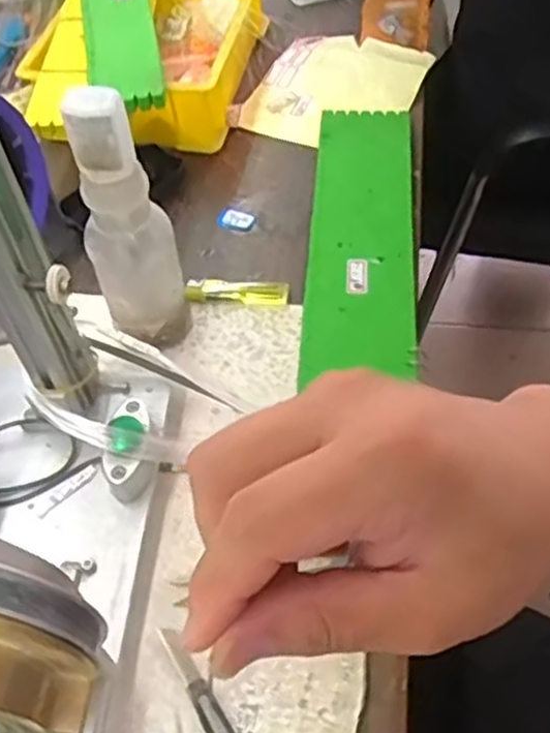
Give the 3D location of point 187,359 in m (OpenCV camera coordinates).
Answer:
(-0.063, -0.005, 0.543)

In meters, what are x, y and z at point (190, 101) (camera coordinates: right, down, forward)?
(-0.071, -0.222, 0.629)

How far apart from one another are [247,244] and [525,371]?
90.4cm

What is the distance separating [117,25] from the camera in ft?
2.06

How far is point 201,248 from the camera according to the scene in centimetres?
61.3

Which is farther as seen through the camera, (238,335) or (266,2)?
(266,2)

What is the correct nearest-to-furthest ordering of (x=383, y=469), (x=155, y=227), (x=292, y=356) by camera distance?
(x=383, y=469), (x=155, y=227), (x=292, y=356)

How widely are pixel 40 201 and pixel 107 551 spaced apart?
0.868 ft

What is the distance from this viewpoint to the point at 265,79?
2.369 ft

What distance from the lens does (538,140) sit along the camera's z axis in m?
0.83

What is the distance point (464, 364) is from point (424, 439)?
1208 millimetres

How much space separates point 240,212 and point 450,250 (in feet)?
1.32

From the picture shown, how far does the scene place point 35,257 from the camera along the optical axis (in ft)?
1.28

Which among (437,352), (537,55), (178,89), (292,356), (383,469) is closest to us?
(383,469)

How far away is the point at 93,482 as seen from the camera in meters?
0.46

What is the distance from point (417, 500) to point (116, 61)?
1.698 ft

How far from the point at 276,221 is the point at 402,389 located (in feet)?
1.42

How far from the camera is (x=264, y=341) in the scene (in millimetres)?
548

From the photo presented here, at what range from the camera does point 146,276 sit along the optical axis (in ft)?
1.59

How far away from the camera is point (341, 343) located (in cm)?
52.6

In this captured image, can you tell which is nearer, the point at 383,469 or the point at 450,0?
the point at 383,469

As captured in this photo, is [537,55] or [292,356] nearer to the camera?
[292,356]

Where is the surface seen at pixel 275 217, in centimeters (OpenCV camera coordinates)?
(0.0, -12.4, 62.4)
